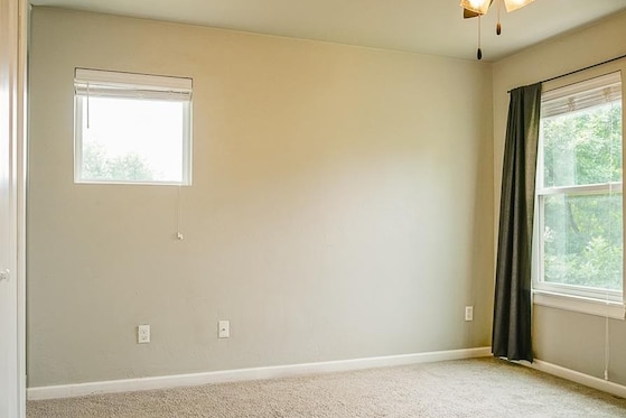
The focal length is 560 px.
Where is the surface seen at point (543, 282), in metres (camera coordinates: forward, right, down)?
(3.99, 1.66, 0.53)

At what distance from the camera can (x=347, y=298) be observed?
157 inches

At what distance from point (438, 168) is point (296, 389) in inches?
77.8

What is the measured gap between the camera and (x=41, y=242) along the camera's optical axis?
10.8 feet

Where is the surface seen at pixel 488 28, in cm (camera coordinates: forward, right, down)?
(367, 116, -119)

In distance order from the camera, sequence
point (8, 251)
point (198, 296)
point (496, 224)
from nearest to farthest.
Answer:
point (8, 251) < point (198, 296) < point (496, 224)

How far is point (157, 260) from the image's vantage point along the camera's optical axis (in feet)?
11.5

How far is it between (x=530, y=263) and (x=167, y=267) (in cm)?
252

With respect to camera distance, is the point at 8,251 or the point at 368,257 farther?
the point at 368,257

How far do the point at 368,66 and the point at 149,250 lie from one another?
2032 millimetres

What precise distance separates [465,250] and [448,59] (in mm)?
1490

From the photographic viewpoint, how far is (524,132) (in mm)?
4027

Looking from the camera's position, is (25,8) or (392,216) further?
(392,216)

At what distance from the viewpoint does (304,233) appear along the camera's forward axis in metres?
3.88

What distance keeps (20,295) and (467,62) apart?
3598 mm

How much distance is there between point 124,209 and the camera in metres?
3.45

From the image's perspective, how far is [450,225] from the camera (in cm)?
432

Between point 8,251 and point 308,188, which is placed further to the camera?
point 308,188

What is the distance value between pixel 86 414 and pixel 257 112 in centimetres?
210

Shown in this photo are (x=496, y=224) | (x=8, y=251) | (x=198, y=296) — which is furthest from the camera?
(x=496, y=224)

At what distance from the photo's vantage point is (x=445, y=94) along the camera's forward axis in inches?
170

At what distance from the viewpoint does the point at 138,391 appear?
3406 millimetres

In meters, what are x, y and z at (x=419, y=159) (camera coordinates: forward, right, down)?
(4.24, 0.81, -0.37)
